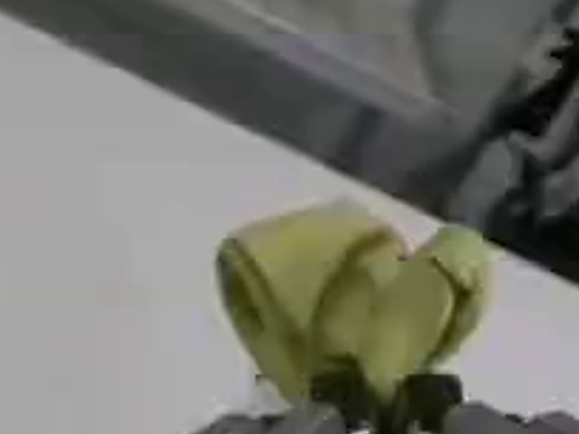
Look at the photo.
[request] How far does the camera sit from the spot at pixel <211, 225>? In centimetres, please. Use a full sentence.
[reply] Seen from the camera, the spot at pixel <211, 225> lies at a depth of 52.7 centimetres.
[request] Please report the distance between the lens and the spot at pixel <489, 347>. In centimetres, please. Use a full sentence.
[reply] The spot at pixel <489, 347> appears at a camera distance of 57.3 centimetres.
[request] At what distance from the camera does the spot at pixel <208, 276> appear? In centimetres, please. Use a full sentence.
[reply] In camera coordinates, the spot at pixel <208, 276> has a depth of 48.8 centimetres.
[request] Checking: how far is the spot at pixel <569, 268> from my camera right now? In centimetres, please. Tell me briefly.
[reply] The spot at pixel <569, 268> sits 137.9 centimetres from the camera.
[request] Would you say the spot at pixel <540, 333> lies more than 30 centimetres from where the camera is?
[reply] yes
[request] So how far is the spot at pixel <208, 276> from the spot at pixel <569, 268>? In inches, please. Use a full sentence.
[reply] Taking depth into account, the spot at pixel <208, 276> and the spot at pixel <569, 268> are 39.4 inches apart.
